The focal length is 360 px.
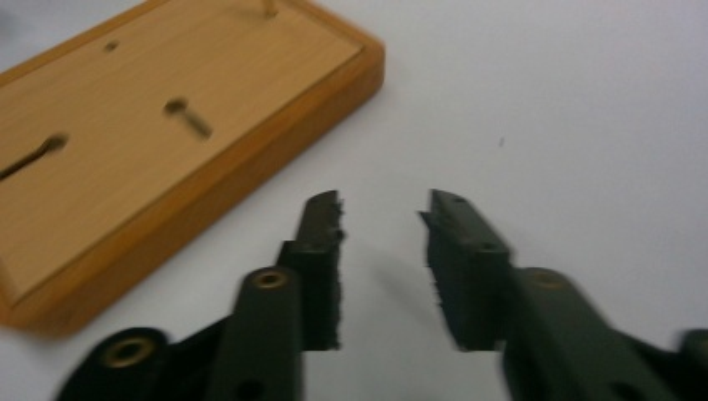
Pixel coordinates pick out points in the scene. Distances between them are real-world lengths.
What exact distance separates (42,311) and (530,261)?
0.162 m

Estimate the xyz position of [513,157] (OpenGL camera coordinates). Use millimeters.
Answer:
(69, 18, -156)

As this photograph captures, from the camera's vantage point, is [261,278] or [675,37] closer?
[261,278]

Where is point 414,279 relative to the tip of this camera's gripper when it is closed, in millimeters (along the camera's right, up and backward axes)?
(13, -22, -19)

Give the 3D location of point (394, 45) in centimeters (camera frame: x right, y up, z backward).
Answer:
(2.2, 8.3, -19.5)

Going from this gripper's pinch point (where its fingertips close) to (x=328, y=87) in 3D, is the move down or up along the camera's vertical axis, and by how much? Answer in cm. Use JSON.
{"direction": "up", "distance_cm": 5.4}

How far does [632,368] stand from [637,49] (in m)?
0.204

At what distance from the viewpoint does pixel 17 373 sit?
0.121m

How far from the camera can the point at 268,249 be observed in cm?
13.9

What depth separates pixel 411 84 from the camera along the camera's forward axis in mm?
180

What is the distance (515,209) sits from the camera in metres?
0.144

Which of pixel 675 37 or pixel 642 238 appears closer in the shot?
pixel 642 238

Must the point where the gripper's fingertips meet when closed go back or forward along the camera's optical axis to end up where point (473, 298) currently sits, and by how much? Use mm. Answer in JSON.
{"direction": "back", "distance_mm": 38}

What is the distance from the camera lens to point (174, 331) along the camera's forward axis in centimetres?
12.6

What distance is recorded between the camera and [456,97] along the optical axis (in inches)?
6.87

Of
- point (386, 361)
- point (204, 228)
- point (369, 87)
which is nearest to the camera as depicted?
point (386, 361)

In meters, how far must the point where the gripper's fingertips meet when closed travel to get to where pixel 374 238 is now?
0.029

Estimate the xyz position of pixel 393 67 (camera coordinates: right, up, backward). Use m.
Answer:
(0.021, 0.068, -0.187)

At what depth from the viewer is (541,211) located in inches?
5.64

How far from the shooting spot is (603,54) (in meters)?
0.186

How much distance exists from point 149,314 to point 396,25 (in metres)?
0.186

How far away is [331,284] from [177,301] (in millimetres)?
83

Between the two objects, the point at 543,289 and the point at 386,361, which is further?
the point at 386,361

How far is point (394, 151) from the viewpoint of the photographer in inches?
6.30

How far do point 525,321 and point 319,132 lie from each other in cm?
12.1

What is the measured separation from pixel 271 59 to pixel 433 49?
8.7cm

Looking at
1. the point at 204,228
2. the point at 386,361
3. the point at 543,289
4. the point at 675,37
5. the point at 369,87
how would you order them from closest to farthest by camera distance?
1. the point at 543,289
2. the point at 386,361
3. the point at 204,228
4. the point at 369,87
5. the point at 675,37
